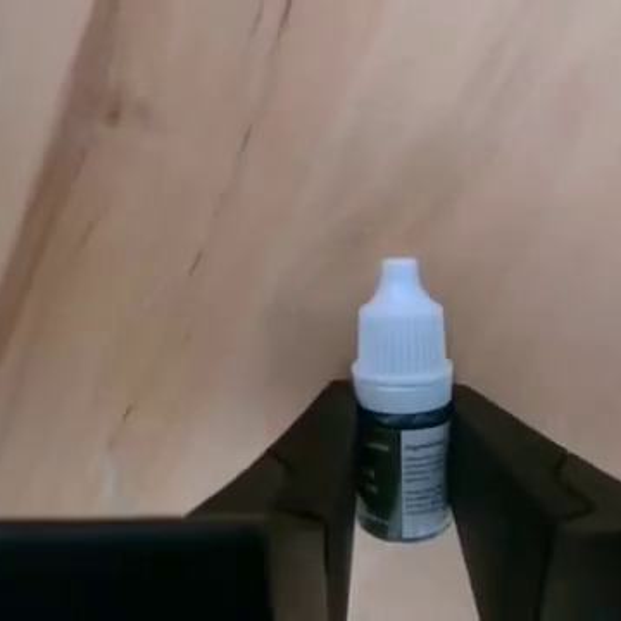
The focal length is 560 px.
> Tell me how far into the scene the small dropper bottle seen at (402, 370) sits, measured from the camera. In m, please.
0.091 meters
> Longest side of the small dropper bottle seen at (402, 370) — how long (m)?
0.048 meters
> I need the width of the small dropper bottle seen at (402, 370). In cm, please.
1.6 centimeters
